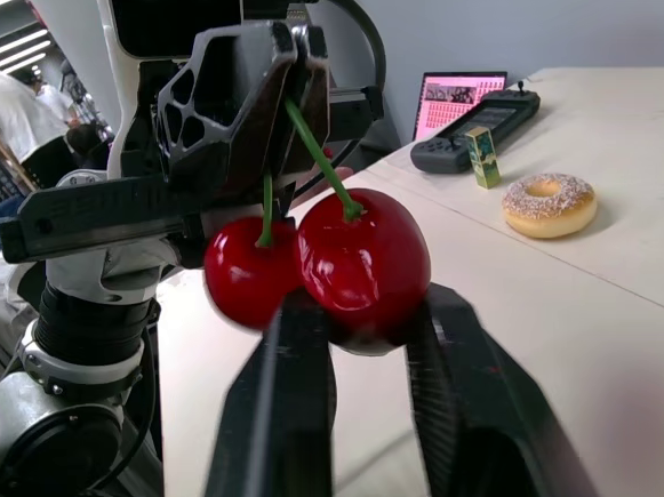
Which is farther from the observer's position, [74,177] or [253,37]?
[74,177]

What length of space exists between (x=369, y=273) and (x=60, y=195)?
8.6 cm

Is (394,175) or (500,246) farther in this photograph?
(394,175)

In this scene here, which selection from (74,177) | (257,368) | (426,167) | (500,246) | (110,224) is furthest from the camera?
(426,167)

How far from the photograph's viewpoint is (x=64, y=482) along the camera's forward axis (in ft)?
0.85

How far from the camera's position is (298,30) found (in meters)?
0.07

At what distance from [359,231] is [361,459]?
270 millimetres

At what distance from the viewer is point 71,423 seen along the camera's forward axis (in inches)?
9.91

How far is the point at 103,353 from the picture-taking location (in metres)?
0.26

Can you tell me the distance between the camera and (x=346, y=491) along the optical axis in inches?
11.45

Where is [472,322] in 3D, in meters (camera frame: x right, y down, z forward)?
(0.022, 0.012, 0.071)

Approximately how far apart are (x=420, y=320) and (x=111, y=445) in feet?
0.88

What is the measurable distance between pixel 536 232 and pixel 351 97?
33.1cm

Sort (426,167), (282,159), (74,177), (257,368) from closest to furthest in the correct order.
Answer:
(257,368) → (282,159) → (74,177) → (426,167)

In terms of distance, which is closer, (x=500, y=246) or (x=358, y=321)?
(x=358, y=321)

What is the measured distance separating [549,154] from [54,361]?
21.37 inches

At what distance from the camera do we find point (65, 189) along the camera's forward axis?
11.4 cm

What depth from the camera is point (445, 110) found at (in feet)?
3.62

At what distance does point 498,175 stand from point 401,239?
49.9 cm

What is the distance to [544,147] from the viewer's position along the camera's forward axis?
1.848ft

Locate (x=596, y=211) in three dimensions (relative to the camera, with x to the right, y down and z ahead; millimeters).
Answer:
(247, -34, 424)

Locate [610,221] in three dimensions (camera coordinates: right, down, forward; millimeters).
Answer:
(251, -25, 407)

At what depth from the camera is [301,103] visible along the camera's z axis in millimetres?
77
